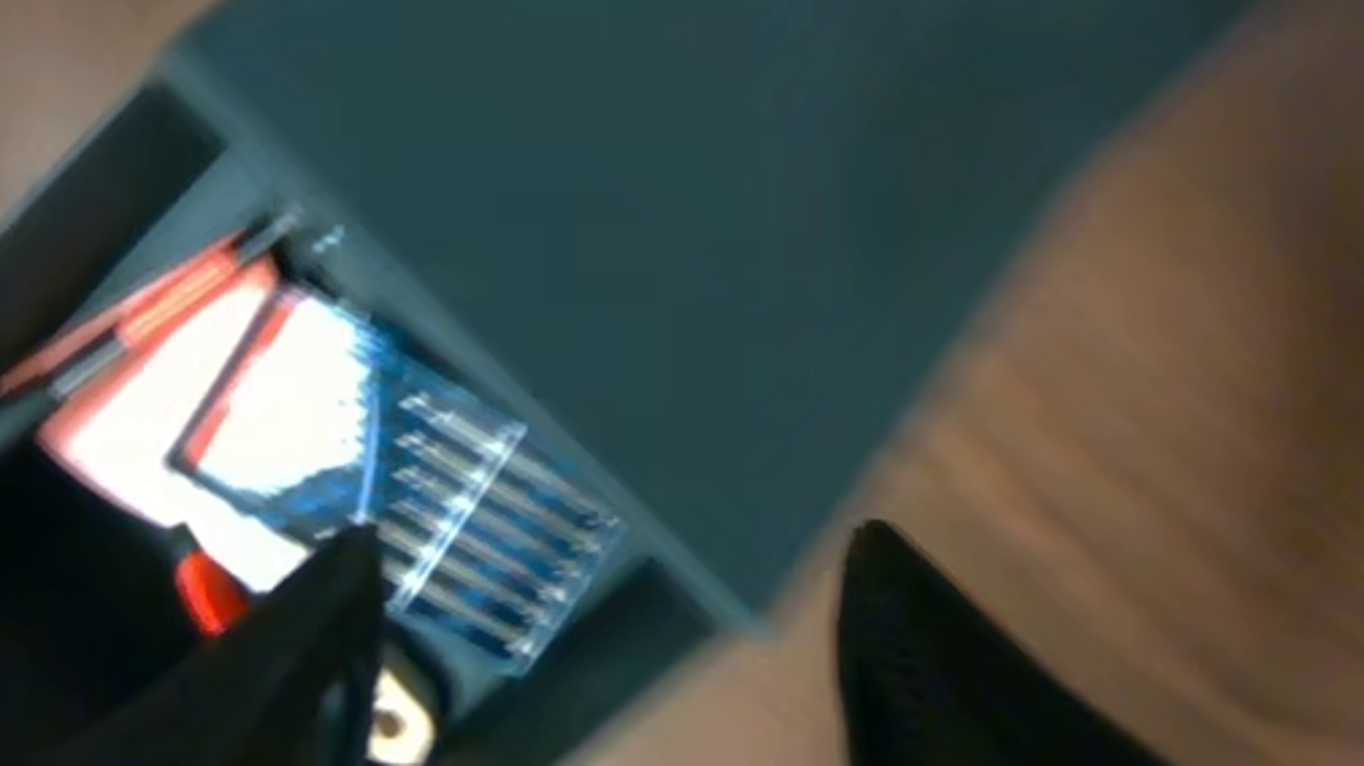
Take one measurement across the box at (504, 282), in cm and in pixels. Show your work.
Physical span ≈ 19.1 cm
Edges: (198, 27), (811, 538)
Span in the image = √((811 − 198)² + (538 − 27)²) = 798 px
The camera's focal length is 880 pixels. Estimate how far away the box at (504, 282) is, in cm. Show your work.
Depth = focal length × physical span ÷ span in the image = 880 × 19.1 ÷ 798 = 21.1 cm
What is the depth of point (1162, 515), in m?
0.291
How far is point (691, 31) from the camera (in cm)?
23.8
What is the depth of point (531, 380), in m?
0.206
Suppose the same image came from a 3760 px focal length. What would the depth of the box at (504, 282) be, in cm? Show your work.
Depth = focal length × physical span ÷ span in the image = 3760 × 19.1 ÷ 798 = 90.0 cm
